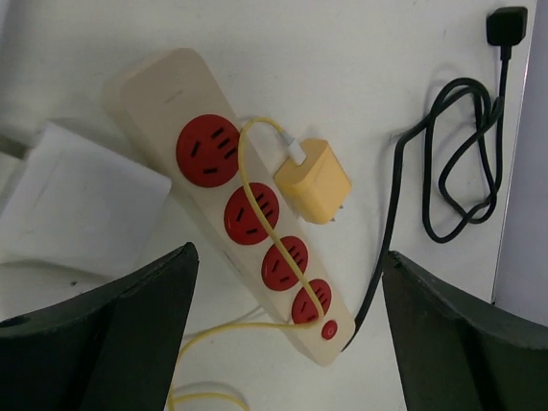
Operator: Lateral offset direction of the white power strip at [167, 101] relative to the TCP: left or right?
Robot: left
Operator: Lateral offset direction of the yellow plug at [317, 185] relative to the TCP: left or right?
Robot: right
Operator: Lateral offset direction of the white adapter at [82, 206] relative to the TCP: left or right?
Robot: left
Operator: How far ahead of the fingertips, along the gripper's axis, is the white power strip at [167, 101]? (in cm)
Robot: roughly 6.6 cm
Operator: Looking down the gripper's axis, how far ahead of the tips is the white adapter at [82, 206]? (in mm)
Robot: roughly 18 mm
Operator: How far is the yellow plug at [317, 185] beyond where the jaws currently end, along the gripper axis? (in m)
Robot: roughly 0.089 m
